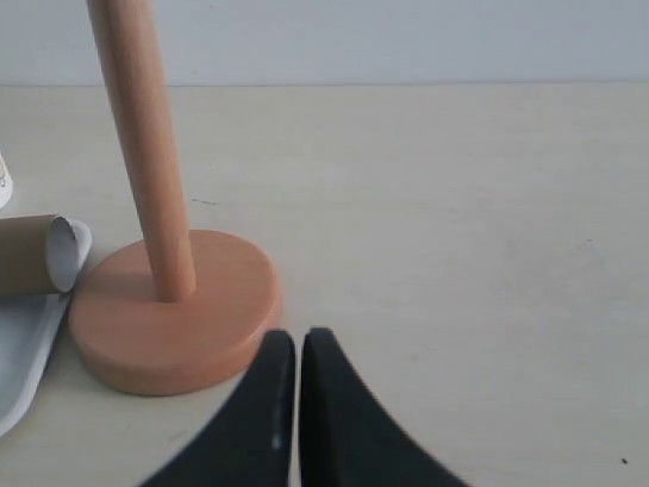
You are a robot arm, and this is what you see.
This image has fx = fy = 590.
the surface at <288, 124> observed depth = 59 cm.
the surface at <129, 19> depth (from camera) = 24 cm.
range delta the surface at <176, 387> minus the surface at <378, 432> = 24 cm.
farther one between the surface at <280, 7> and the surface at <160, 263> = The surface at <280, 7>.
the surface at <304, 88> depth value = 66 cm.
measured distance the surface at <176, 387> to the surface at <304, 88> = 42 cm.
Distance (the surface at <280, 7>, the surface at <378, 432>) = 59 cm.
